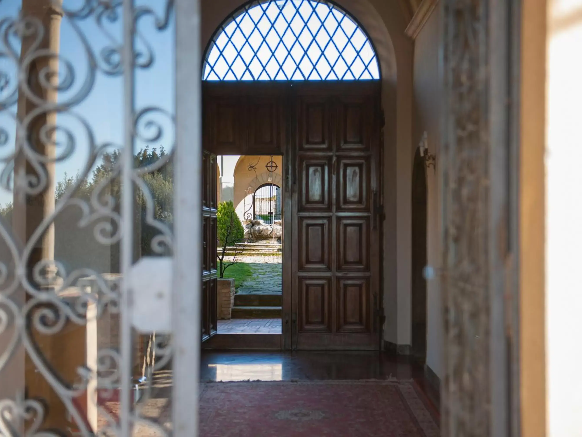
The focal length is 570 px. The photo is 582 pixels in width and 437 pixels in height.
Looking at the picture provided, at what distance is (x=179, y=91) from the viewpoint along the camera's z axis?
173cm

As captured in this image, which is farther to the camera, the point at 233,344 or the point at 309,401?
the point at 233,344

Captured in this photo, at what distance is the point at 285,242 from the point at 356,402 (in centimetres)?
262

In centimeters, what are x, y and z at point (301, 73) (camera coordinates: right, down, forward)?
(12, -178, 703)

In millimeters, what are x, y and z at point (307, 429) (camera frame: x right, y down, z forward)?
(114, 1488, 4034)

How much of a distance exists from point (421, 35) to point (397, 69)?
660 millimetres

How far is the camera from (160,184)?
4122mm

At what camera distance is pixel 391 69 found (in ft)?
22.3

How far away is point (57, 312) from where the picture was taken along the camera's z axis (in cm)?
298

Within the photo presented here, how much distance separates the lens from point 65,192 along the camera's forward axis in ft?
10.2

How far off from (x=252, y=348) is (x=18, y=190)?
5.19 m

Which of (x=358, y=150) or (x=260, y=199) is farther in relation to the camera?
(x=260, y=199)

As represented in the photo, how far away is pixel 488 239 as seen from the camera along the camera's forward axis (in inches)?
75.0

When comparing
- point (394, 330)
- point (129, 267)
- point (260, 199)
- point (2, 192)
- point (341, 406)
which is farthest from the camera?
point (260, 199)

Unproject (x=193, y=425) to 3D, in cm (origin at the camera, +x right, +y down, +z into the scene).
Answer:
(-29, 62, 172)

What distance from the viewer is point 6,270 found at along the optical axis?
6.17ft

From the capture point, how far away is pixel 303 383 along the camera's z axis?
17.4 feet

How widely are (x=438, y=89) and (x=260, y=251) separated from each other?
13.2 metres

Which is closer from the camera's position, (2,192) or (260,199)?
(2,192)

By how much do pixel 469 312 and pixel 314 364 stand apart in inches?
168

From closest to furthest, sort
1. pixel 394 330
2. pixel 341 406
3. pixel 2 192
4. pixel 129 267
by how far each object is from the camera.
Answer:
pixel 129 267, pixel 2 192, pixel 341 406, pixel 394 330

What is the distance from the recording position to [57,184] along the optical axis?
3.07 m

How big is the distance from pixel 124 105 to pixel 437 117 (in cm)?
391
